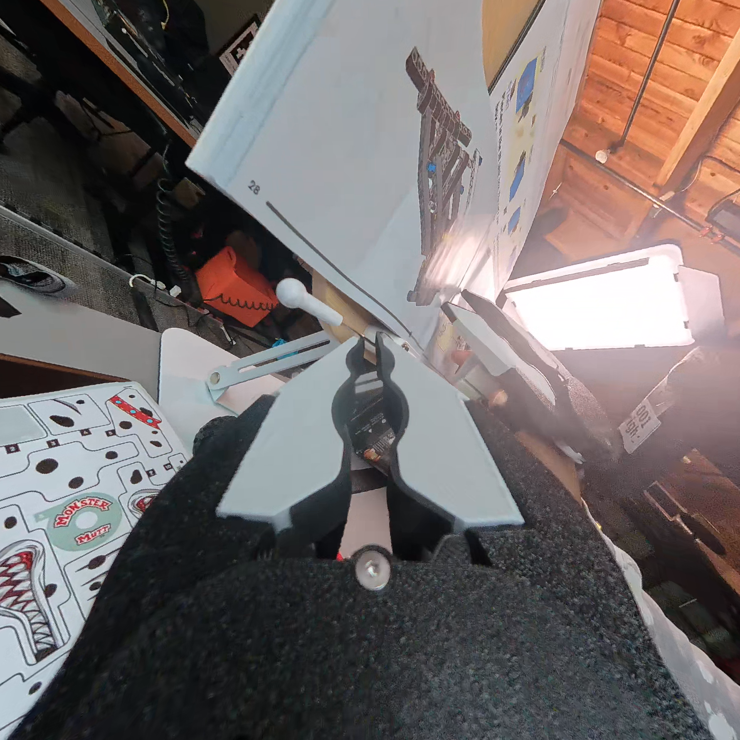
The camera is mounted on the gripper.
Is point (665, 126) further back in the scene than point (500, 87)? Write 1 for yes and 0 for no.
1
What distance is point (41, 244) from the camera at in inches? Number only.
44.5
Next, the distance between point (41, 244) and point (629, 318). (in inches) Number only.
70.9
Camera distance of point (418, 93) in inches? Number only.
4.7
closer to camera: point (629, 318) or point (659, 216)?
point (629, 318)
Is point (536, 350) at less than 24 inches from the camera? Write 1 for yes and 0 for no.
1
Could you tell me how far apart point (659, 216) and point (418, 93) really are in inches? Number only.
162.7
